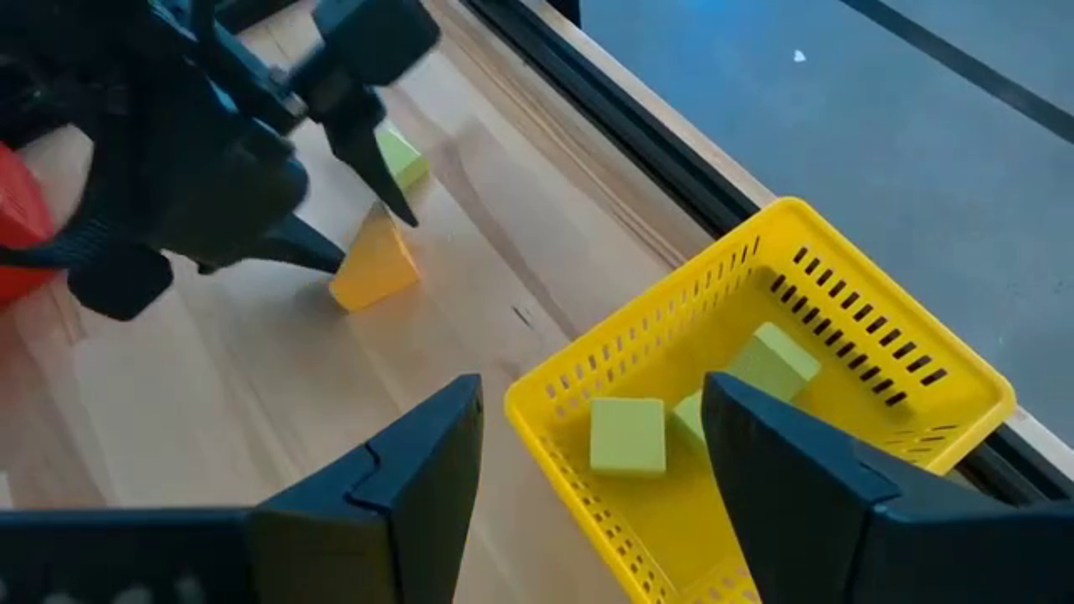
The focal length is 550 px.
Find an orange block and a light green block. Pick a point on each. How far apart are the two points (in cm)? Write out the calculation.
Orange block: pixel (378, 270), depth ≈ 28.2 cm
Light green block: pixel (628, 453), depth ≈ 22.0 cm
Difference in the image plane ≈ 14.3 cm
Depth difference = 28.2 − 22.0 = 6.2 cm
Total distance = √(difference in the image plane² + depth difference²) = √(14.3² + 6.2²) = 15.6 cm
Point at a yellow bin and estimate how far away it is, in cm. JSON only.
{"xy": [903, 388], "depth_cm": 23.0}
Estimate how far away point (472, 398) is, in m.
0.093
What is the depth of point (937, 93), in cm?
139.6
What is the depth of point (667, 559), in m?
0.231
